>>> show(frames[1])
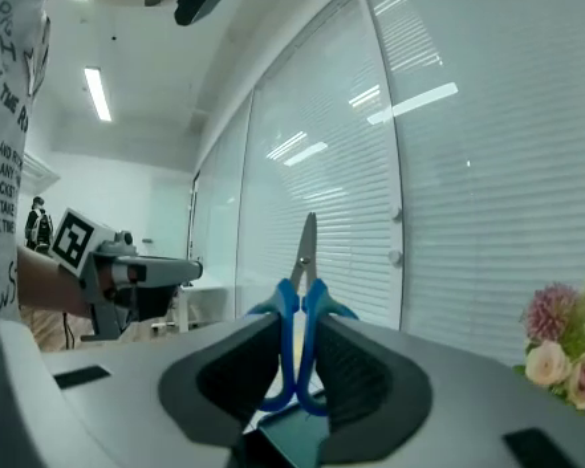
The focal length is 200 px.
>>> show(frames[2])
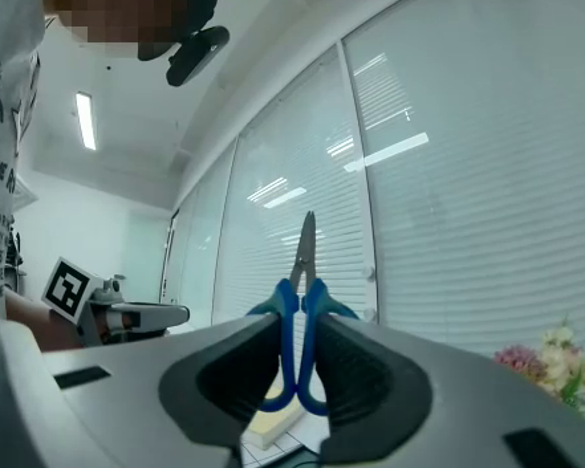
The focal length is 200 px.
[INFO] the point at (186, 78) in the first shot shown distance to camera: 2.28 meters.
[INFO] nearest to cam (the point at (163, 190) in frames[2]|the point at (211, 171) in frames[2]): The point at (211, 171) in frames[2].
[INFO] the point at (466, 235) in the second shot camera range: 0.36 meters.
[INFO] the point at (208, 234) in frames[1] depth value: 2.15 meters.
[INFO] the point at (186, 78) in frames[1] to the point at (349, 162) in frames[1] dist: 3.19 meters.
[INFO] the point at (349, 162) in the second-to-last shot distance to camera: 0.61 meters.
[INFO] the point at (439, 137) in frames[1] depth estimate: 0.38 meters.
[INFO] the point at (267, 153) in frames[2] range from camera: 1.12 meters.
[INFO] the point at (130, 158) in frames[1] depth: 3.19 meters.
